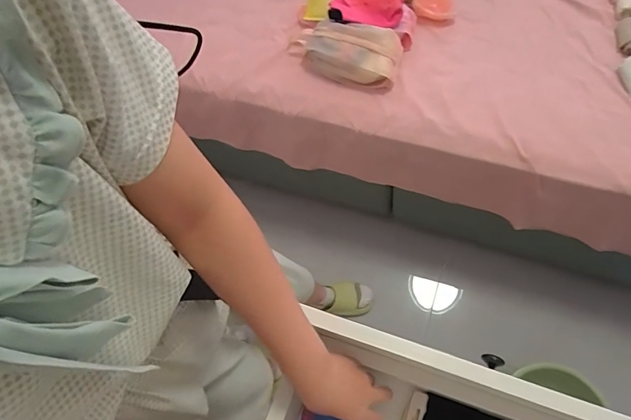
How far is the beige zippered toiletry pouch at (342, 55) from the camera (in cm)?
96.7
